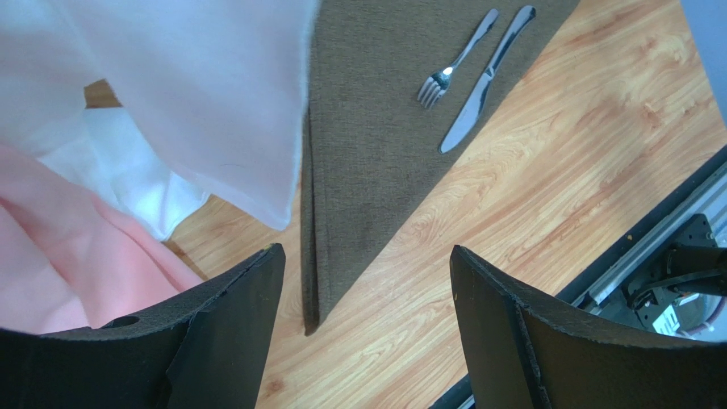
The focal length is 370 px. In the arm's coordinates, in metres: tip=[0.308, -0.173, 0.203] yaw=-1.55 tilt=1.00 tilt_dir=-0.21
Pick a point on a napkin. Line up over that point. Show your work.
Napkin: at (367, 153)
Where the gripper would land: (294, 246)
Offset right in the picture ~ 0.067 m
Offset up in the picture ~ 0.090 m
Picture right, in the arm's axes = (cos(yaw), sin(yaw)) = (cos(-1.55), sin(-1.55)) = (0.021, -1.000)
Picture up, in the arm's axes = (-sin(yaw), cos(yaw)) = (1.000, 0.021)
Move = offset right * picture right + offset up * picture up = 0.067 * (0.021, -1.000) + 0.090 * (1.000, 0.021) = (0.091, -0.065) m
Goal = tip + move = (0.308, -0.173) + (0.091, -0.065) = (0.399, -0.238) m
Length of the move = sqrt(0.091**2 + (-0.065)**2) = 0.112 m
Lined up to begin with (within 0.02 m)? 0.112 >= 0.02, so no
